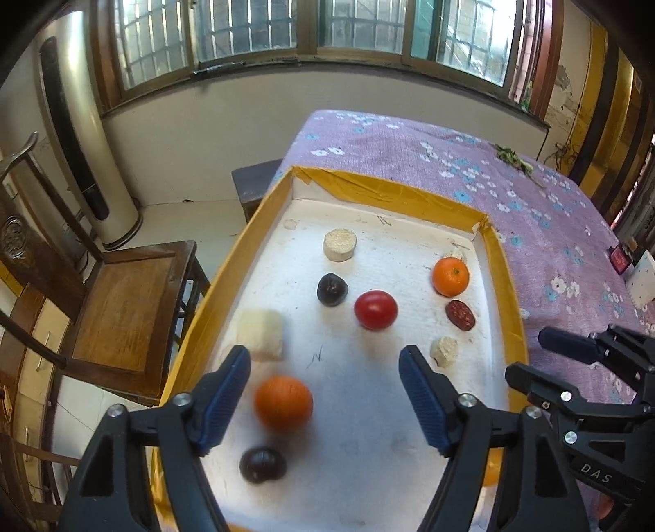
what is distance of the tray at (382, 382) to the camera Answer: roughly 6.5 inches
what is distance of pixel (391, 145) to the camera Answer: roughly 15.2 inches
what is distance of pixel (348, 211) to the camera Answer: roughly 10.5 inches
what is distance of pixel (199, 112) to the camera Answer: roughly 39.3 inches
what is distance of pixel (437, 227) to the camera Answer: roughly 10.4 inches
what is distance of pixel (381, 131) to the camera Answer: roughly 16.4 inches
